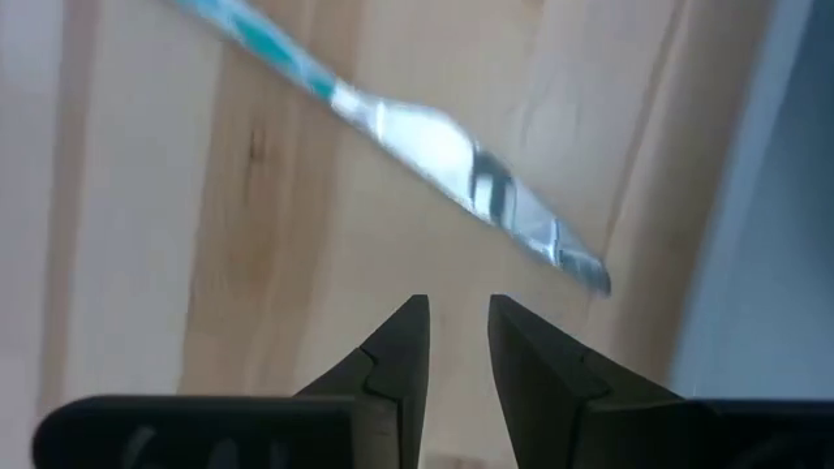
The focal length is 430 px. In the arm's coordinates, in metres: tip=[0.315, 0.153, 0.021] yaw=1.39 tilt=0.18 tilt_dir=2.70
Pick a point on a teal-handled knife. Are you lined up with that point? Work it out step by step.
Teal-handled knife: pixel (430, 143)
Where the gripper would land: (447, 274)
Gap right in the picture ~ -0.006 m
Gap up in the picture ~ 0.042 m
Picture right, in the arm's axes = (cos(yaw), sin(yaw)) = (cos(1.39), sin(1.39)) = (0.180, 0.984)
Picture up, in the arm's axes = (-sin(yaw), cos(yaw)) = (-0.984, 0.180)
Move = gap right * picture right + gap up * picture up = -0.006 * (0.180, 0.984) + 0.042 * (-0.984, 0.180) = (-0.042, 0.002) m
Target = tip + move = (0.315, 0.153) + (-0.042, 0.002) = (0.273, 0.155) m
Distance to move = sqrt((-0.042)**2 + 0.002**2) = 0.042 m
Lined up (within 0.02 m)? 0.042 >= 0.02, so no
